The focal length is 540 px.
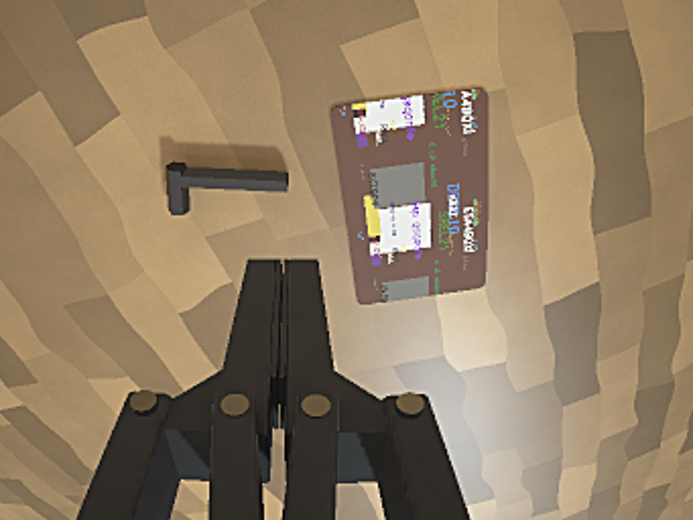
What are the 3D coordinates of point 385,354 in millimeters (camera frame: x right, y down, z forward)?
(18, 43, 242)

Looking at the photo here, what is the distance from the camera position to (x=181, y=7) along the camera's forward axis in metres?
0.148

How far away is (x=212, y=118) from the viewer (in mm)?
171

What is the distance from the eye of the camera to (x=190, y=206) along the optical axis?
186 millimetres

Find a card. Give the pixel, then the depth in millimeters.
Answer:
[415,193], 193 millimeters

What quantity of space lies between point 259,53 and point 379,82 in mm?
40

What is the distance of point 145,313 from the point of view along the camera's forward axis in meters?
0.220

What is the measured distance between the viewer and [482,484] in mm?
324

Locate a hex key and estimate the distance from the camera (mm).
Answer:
(216, 179), 177 mm

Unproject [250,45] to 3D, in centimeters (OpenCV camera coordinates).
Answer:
(-2.9, -6.7, 15.8)

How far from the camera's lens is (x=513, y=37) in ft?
0.529

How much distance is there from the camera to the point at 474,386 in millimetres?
261

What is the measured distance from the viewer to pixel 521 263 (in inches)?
8.53
